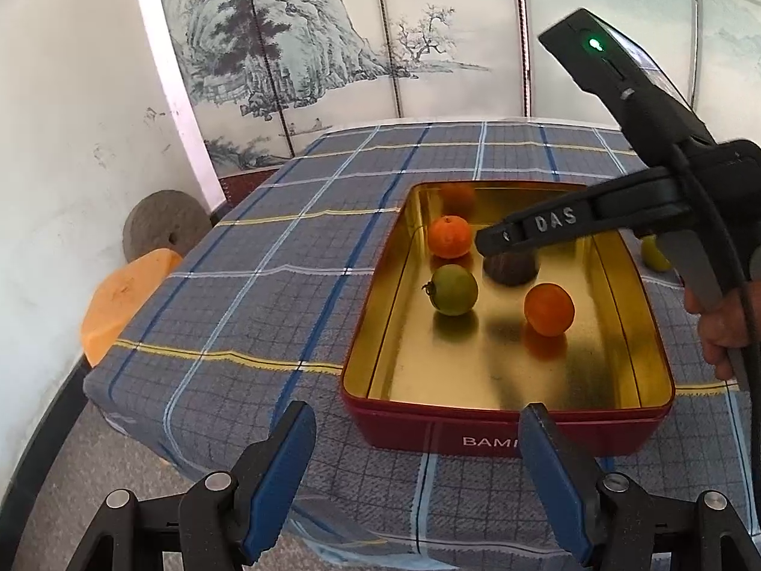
### To widen the gap between the green fruit at 453,289 and the stone disc by moving only the stone disc, should it be shoved left or right in the image?
left

### Which way would a fan aimed from the green fruit at 453,289 at the stone disc push the air, left or right as seen by the camera?
left

### Gust hitting the dark brown fruit at 511,271 on its outward-facing side: would it move left or right in the photo?
left

### Would the dark brown fruit at 511,271 need a longer hook than the stone disc to pull it in to the camera?
no

